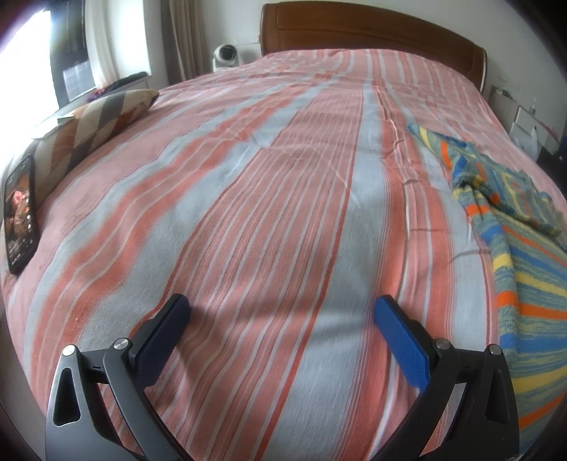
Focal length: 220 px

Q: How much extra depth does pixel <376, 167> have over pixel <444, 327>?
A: Depth difference is 92 millimetres.
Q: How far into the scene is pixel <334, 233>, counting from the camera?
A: 134 millimetres.
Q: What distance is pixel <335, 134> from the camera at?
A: 227 millimetres, roughly.
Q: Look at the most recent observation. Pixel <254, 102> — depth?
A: 324 millimetres from the camera.
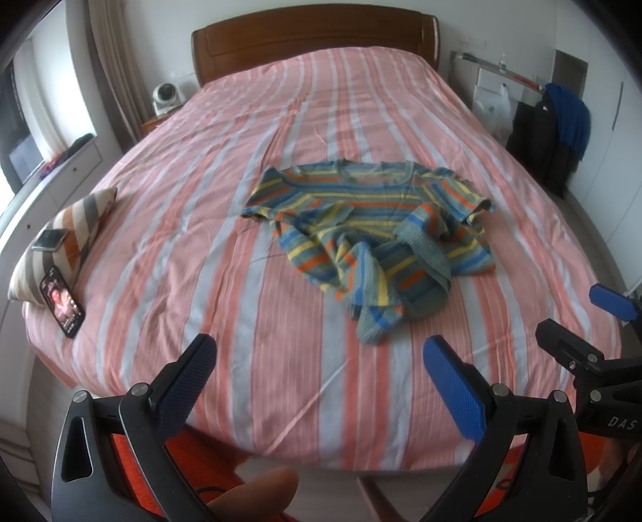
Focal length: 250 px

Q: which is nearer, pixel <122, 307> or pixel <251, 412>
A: Looks like pixel <251, 412>.
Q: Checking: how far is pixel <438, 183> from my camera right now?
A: 454 millimetres or so.
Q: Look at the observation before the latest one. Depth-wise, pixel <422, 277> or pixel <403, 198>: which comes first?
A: Pixel <422, 277> sits closer.
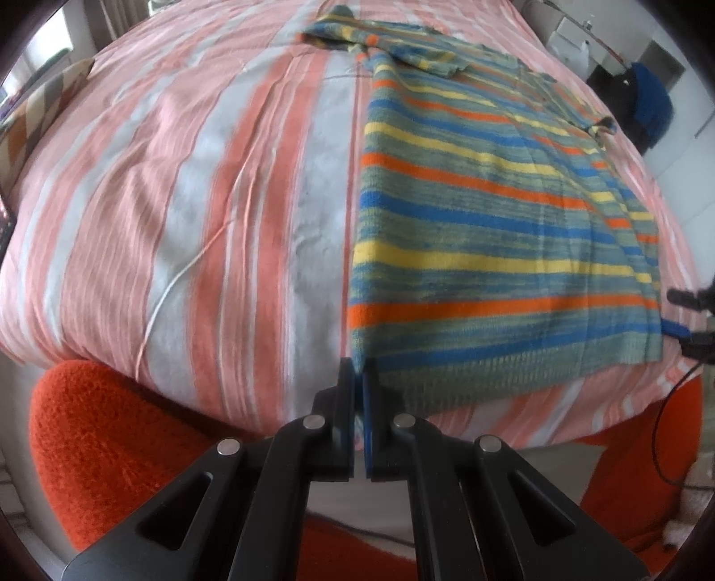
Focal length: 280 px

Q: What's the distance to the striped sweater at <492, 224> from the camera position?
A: That's 144 millimetres.
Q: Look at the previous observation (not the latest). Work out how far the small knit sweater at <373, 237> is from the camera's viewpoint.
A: The camera is 343 millimetres from the small knit sweater at <373, 237>.
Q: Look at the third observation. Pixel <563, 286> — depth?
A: Maybe 134 millimetres.
